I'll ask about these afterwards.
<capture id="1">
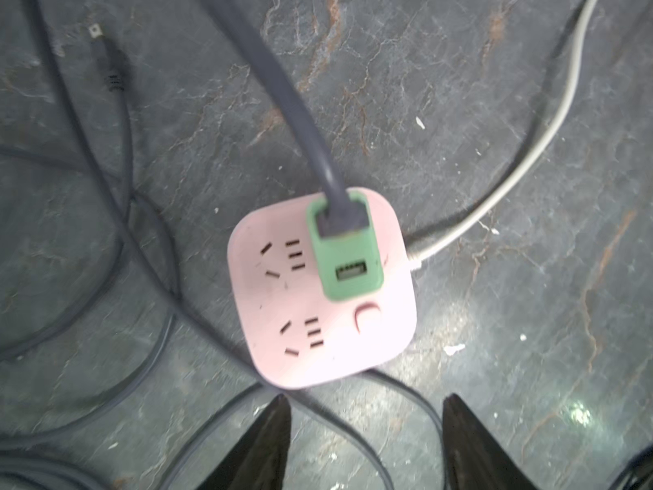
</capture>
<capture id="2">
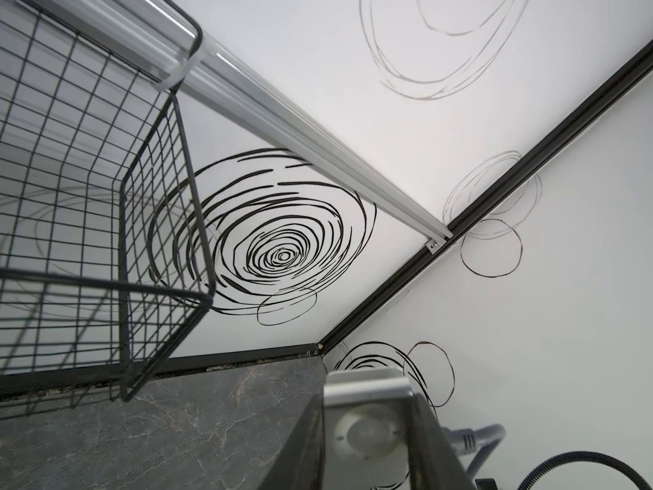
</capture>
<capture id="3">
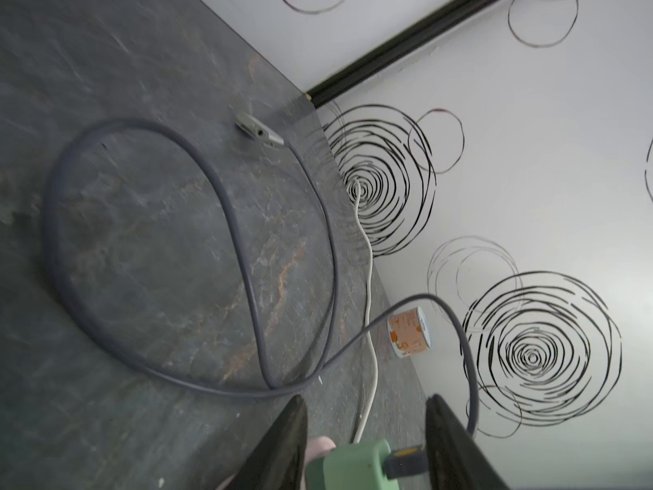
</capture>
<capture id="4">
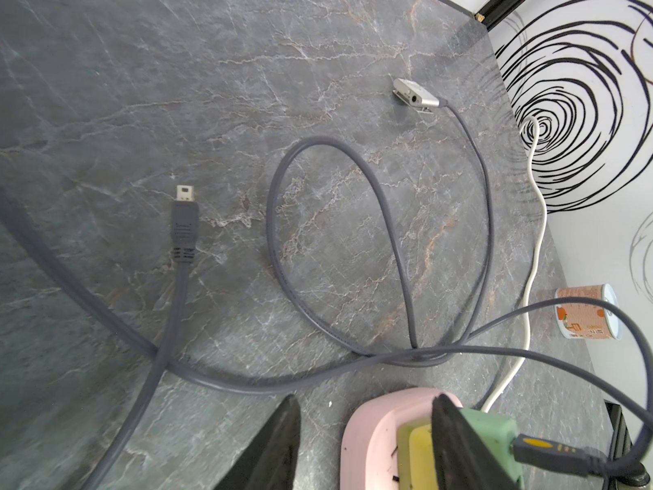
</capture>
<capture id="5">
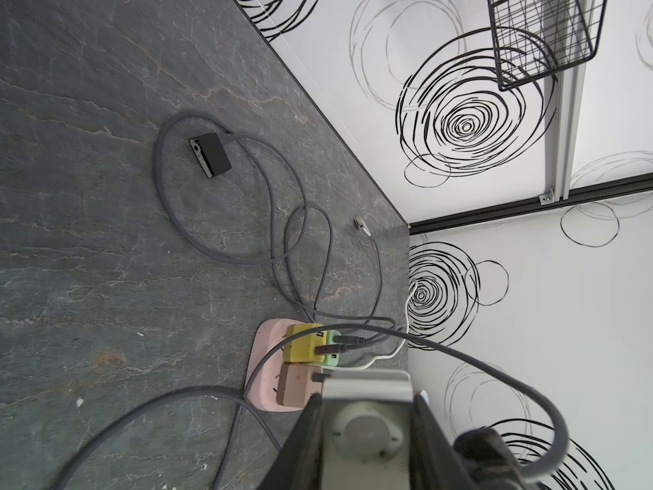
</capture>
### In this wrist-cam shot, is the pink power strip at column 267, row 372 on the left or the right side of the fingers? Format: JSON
{"result": "left"}

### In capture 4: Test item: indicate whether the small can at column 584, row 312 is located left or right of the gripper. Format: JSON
{"result": "right"}

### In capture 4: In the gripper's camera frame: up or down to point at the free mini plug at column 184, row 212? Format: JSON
{"result": "up"}

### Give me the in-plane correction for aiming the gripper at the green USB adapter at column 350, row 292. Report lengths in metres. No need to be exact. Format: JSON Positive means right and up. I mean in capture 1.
{"right_m": -0.01, "up_m": 0.02}

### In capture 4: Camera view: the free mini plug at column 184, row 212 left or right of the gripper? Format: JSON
{"result": "left"}

